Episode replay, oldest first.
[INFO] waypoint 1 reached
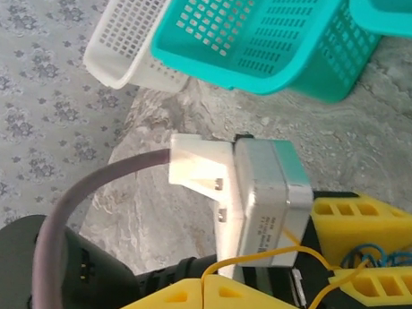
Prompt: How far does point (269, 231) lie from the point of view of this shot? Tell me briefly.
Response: The image puts point (269, 231) at a depth of 137mm.

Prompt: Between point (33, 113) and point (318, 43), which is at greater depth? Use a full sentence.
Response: Depth comparison of point (33, 113) and point (318, 43): the farther is point (33, 113).

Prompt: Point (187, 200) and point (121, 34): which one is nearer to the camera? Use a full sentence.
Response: Looking at point (187, 200) and point (121, 34), the camera sits closer to point (187, 200).

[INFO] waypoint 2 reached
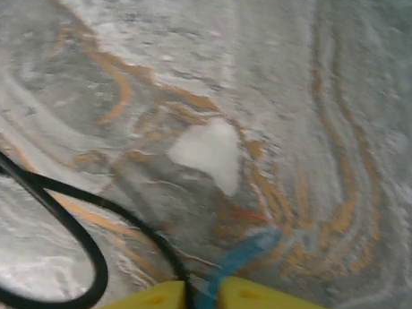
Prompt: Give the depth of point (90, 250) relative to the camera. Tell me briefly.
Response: Point (90, 250) lies at roughly 95mm from the camera.

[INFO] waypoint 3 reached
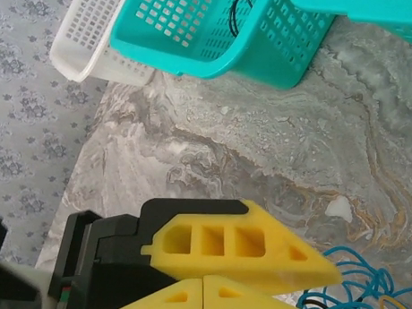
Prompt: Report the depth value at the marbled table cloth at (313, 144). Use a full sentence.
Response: The camera is separated from the marbled table cloth at (313, 144) by 295mm.

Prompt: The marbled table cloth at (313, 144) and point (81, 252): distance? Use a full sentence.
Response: Measured in 3D, the distance from the marbled table cloth at (313, 144) to point (81, 252) is 218mm.

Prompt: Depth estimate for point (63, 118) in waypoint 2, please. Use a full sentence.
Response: The range from the camera to point (63, 118) in waypoint 2 is 97mm.

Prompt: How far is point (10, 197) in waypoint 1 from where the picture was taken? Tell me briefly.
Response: Point (10, 197) in waypoint 1 appears at a camera distance of 623mm.

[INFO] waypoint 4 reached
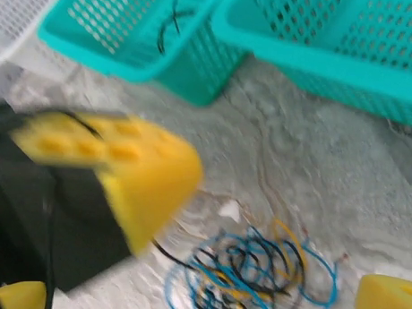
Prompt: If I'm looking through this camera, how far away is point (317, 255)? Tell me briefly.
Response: The z-distance from the camera to point (317, 255) is 258mm.

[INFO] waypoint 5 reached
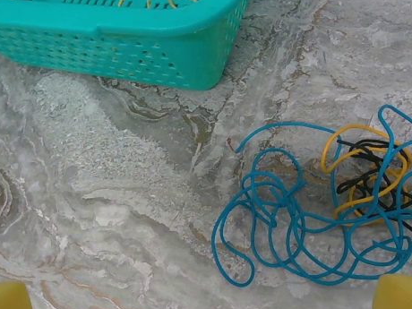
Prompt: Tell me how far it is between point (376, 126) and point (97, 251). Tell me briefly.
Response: Measured in 3D, the distance from point (376, 126) to point (97, 251) is 197mm.

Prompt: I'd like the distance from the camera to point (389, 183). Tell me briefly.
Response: From the lens, point (389, 183) is about 196mm away.

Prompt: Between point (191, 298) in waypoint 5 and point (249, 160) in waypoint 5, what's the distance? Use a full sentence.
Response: The Euclidean distance from point (191, 298) in waypoint 5 to point (249, 160) in waypoint 5 measures 92mm.

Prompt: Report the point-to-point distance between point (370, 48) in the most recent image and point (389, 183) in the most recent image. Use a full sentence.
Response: Point (370, 48) in the most recent image and point (389, 183) in the most recent image are 106mm apart.

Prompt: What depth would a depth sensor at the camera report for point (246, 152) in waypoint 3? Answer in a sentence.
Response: The distance between the camera and point (246, 152) in waypoint 3 comes out to 347mm.

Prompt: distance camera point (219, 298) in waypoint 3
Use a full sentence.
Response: The z-distance from the camera to point (219, 298) in waypoint 3 is 77mm.

